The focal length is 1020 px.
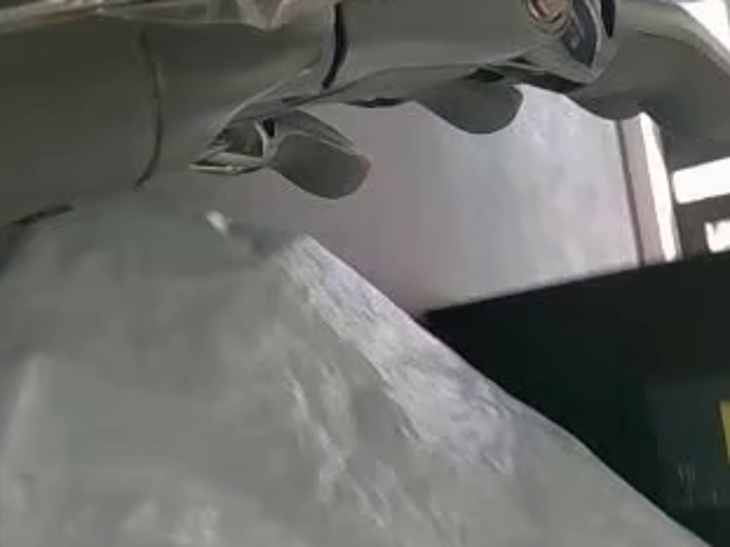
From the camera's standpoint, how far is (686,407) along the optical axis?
37.0cm

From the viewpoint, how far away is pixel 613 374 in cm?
38.7

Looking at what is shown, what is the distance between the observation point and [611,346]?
388 mm

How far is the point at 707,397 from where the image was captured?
365 mm
